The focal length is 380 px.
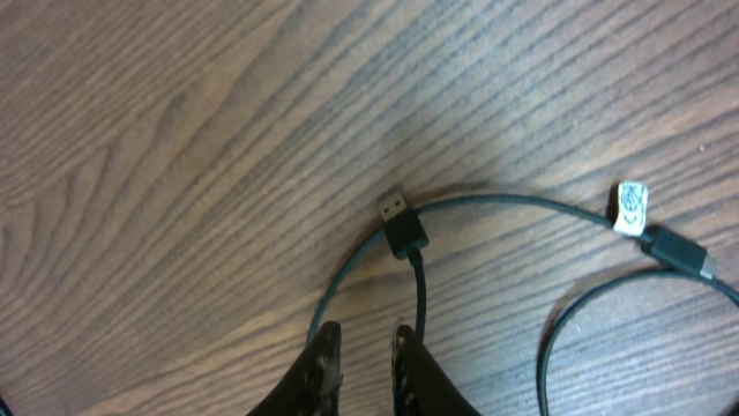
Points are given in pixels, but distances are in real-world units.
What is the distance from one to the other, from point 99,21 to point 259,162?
0.111 m

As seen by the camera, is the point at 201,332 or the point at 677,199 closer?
the point at 677,199

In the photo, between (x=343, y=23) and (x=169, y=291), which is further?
(x=169, y=291)

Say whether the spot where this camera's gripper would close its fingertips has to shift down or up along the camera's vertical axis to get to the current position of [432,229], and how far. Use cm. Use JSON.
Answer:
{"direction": "up", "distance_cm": 2.5}

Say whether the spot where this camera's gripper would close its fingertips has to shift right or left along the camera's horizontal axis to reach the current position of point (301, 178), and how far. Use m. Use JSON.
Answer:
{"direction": "left", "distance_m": 0.032}

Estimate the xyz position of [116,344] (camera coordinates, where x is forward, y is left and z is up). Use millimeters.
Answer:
(221, 152, -81)

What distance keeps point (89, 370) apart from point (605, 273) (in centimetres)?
29.2

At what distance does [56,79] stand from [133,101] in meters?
0.049

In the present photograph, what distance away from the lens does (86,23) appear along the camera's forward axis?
7.49 inches

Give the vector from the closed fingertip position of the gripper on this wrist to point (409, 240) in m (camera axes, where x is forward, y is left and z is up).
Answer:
(0.069, -0.018, 0.020)

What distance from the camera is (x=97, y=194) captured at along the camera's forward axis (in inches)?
8.12

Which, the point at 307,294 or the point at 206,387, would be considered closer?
the point at 307,294

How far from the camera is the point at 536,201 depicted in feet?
0.518

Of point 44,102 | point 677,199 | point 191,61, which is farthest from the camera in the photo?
point 44,102

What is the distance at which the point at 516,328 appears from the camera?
0.170 metres

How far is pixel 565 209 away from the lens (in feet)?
0.512

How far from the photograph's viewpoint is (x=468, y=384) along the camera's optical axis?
0.179m

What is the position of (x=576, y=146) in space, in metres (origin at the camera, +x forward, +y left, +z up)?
(0.153, -0.084, 0.026)

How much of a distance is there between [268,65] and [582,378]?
203mm

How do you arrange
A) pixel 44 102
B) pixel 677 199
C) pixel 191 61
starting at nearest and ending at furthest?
pixel 677 199, pixel 191 61, pixel 44 102

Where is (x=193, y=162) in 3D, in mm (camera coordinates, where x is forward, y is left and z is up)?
(190, 90, 24)

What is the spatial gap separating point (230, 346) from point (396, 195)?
0.408 feet

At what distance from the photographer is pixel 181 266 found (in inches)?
7.95

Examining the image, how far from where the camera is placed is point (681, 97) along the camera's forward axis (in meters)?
0.142

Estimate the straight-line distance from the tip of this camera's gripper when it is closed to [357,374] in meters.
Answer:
0.108

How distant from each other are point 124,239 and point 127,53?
0.324ft

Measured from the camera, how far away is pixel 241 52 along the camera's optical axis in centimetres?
17.5
